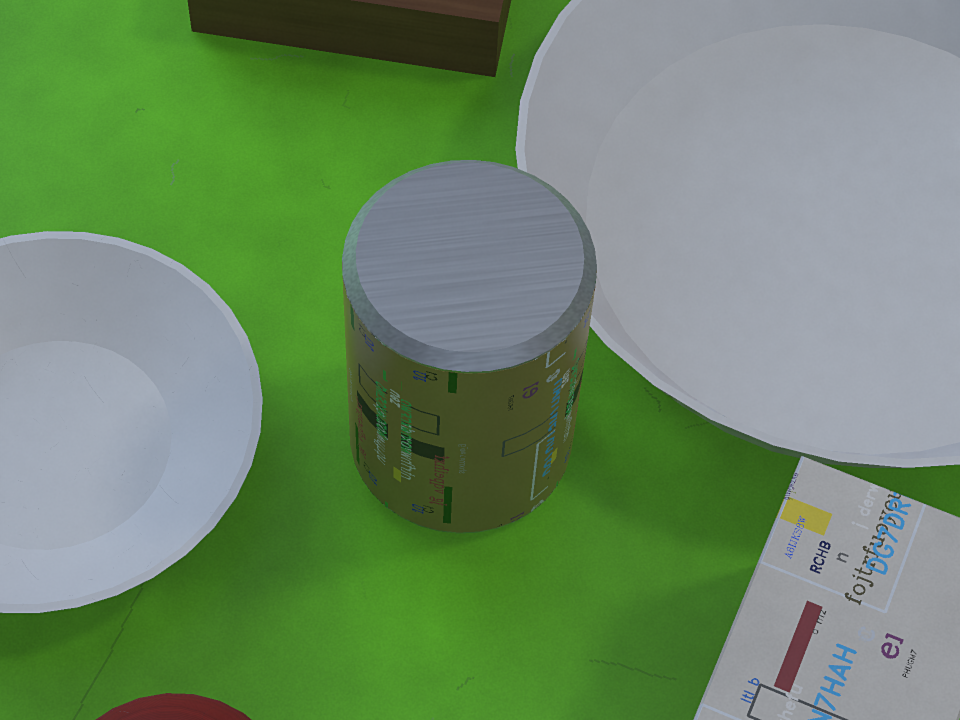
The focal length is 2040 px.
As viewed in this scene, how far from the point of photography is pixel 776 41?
77.2cm

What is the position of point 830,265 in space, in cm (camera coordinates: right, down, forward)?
(12.3, -3.3, 72.0)

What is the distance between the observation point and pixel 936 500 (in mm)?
677

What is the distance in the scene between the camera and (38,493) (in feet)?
2.176

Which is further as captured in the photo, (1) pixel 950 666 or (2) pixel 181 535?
(2) pixel 181 535

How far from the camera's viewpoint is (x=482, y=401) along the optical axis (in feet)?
1.930

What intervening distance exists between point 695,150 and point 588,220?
0.051 m

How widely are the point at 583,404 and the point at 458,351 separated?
0.419 ft

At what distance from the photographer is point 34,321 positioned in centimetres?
69.3

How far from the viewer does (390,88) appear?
0.760 meters

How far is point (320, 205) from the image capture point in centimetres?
73.1

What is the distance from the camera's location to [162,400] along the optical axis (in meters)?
0.683

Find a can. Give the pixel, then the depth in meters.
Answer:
(465, 342), 0.574 meters

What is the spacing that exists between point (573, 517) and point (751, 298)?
0.106 m

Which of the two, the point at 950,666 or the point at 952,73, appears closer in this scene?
the point at 950,666

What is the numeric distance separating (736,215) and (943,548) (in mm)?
183

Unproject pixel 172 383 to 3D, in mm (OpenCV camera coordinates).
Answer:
(-103, 8, 683)

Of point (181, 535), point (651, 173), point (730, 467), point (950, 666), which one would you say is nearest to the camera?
point (950, 666)
